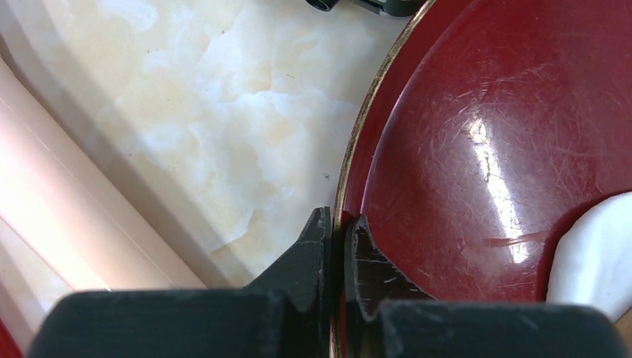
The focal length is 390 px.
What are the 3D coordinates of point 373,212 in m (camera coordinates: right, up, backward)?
(0.022, -0.013, -0.149)

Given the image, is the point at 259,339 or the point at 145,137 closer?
the point at 259,339

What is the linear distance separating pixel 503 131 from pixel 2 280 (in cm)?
21.9

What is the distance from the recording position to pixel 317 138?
0.157 metres

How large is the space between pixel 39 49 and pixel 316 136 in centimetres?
12.3

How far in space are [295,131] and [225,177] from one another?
35 millimetres

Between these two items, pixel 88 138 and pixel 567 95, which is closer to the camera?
pixel 567 95

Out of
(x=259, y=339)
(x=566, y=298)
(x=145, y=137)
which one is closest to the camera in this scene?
(x=259, y=339)

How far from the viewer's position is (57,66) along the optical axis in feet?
0.544

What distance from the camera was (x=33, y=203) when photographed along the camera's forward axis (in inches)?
5.65

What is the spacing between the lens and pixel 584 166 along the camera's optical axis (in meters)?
0.143

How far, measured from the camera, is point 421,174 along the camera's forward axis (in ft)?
0.484

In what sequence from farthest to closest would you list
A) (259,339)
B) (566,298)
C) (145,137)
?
(145,137) → (566,298) → (259,339)

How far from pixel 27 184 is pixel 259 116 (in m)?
0.087

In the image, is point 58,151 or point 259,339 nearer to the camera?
point 259,339

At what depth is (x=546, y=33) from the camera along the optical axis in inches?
5.57

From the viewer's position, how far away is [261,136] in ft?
0.523

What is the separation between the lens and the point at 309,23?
15.5cm

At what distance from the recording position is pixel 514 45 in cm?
14.2

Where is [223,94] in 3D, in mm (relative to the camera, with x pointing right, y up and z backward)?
(-38, 35, -160)

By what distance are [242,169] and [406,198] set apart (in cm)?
6.8

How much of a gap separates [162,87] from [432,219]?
122 millimetres

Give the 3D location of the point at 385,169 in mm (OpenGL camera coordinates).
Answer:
(27, 4, -148)
